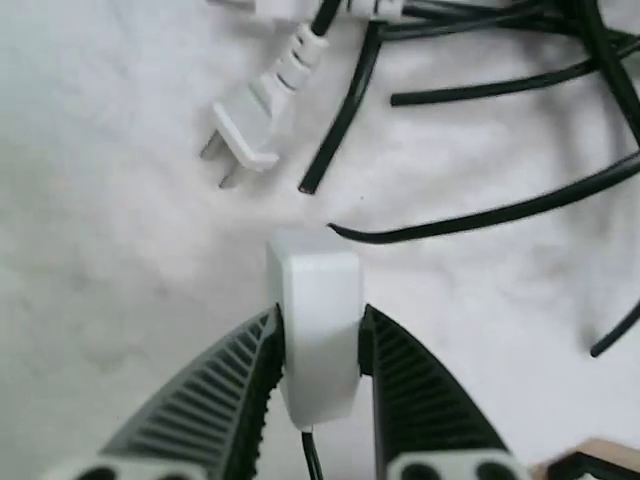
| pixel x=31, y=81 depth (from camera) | 14.6 centimeters. |
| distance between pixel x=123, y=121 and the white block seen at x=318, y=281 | 8.9 centimeters. |
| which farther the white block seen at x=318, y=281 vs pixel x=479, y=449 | The white block seen at x=318, y=281. |
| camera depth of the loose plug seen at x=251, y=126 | 13.5 centimeters. |
